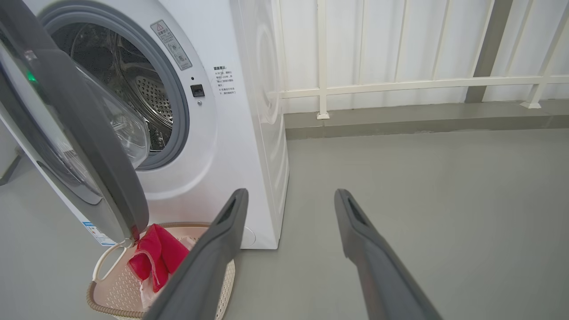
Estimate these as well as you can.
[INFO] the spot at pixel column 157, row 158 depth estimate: 50.5 centimeters
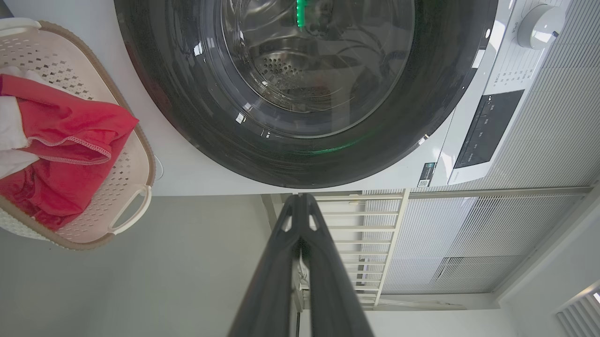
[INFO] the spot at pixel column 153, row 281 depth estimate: 65.4 centimeters
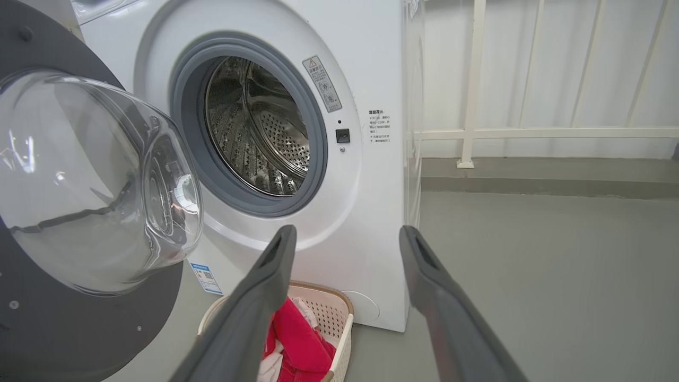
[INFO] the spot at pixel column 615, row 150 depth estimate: 110.7 centimeters
